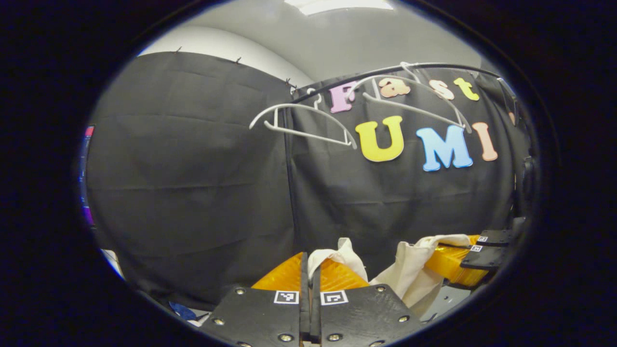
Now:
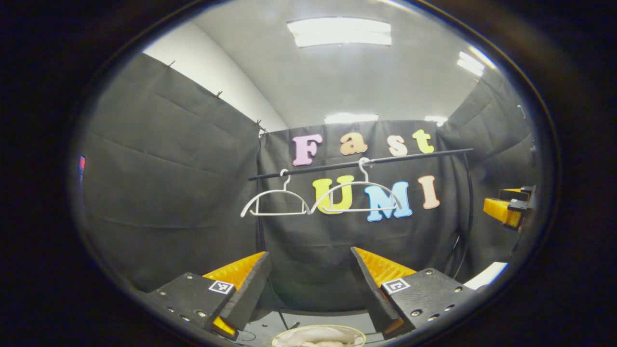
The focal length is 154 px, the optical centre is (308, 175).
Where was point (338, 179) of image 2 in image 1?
[384, 121]
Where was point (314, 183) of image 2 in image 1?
[357, 128]
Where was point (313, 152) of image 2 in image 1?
[351, 98]
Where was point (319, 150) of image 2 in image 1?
[358, 95]
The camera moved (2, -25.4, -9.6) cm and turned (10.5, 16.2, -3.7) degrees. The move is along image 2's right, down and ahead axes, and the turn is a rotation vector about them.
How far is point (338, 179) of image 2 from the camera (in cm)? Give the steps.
In image 1: (384, 121)
Lens distortion: too large to triangulate
Depth by eye ~ 115.4 cm
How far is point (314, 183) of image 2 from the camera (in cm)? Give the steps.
In image 1: (357, 128)
Lens distortion: too large to triangulate
Depth by eye ~ 120.5 cm
